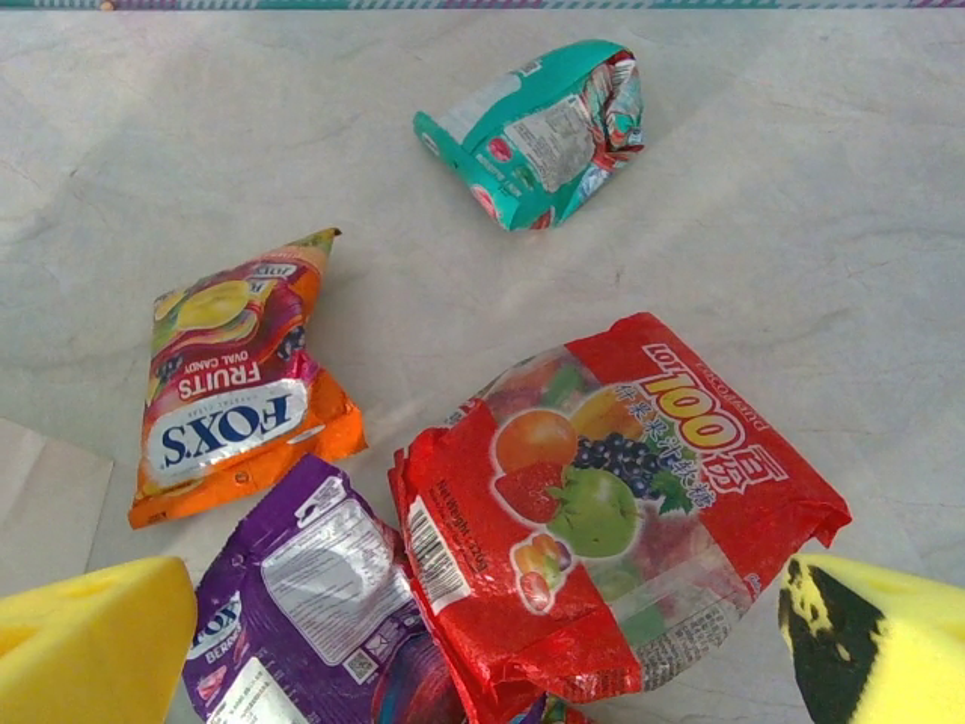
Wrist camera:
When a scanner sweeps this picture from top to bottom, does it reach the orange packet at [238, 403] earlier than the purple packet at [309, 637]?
yes
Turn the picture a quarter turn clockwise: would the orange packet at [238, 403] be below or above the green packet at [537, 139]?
above
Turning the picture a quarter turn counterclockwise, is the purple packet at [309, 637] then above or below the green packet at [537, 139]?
below
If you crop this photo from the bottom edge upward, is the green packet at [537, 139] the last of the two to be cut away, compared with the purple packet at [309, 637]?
yes
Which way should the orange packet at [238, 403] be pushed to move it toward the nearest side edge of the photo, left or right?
left
